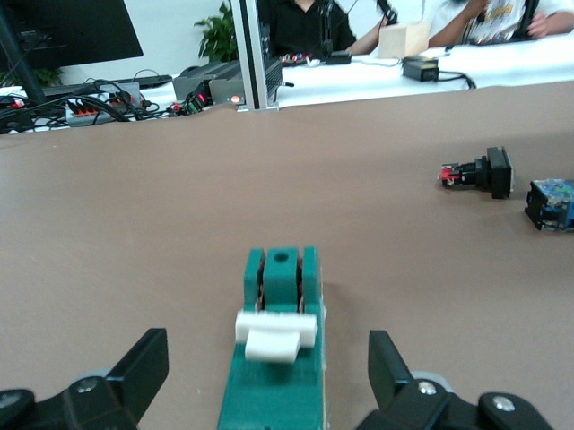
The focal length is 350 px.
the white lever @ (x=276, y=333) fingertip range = 0.9 centimetres
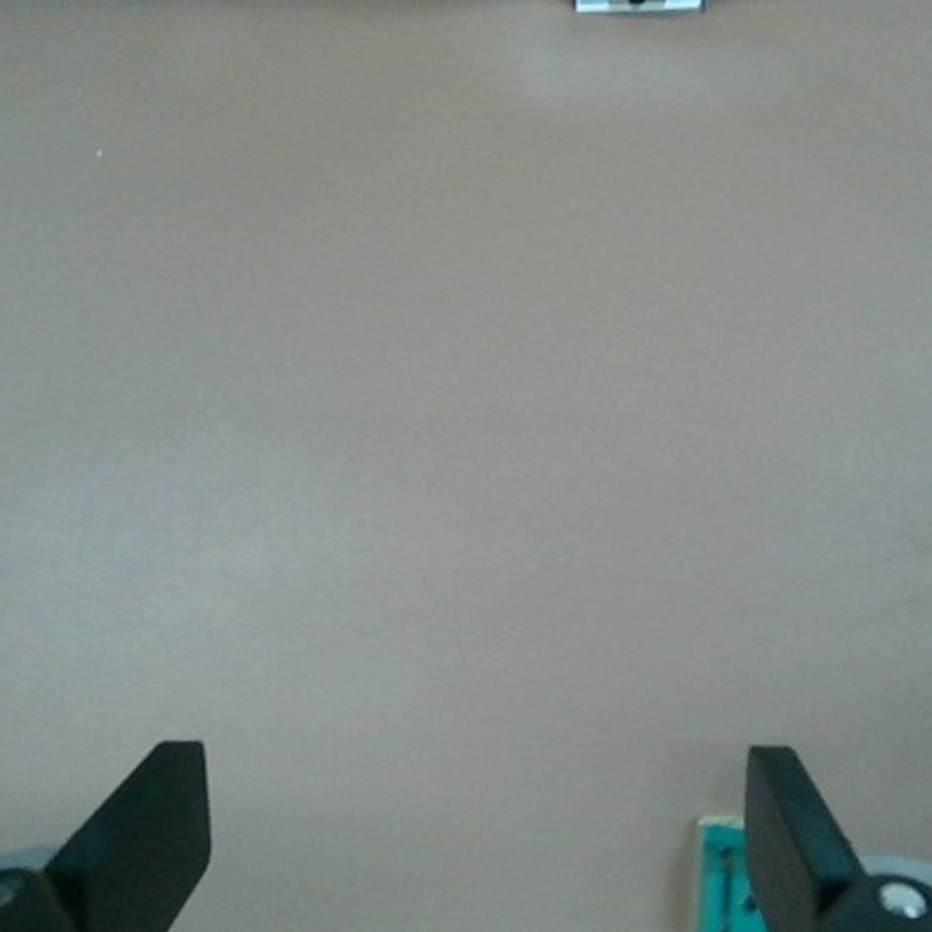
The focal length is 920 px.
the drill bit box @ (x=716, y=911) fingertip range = 32.1 centimetres
